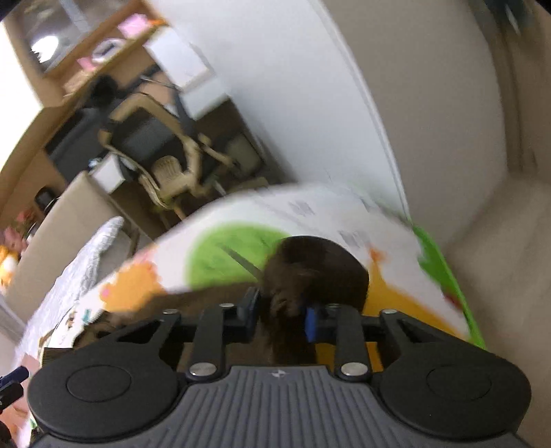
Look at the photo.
Which has the larger depth value, pixel (467, 71) or pixel (99, 214)? pixel (99, 214)
Where along the depth axis is pixel (263, 114), counting from the camera? around 1.022 m
From the camera, how far is pixel (299, 31)? around 0.379 m
How far apart, point to point, are pixel (457, 199) and pixel (79, 213)? around 1.748 m
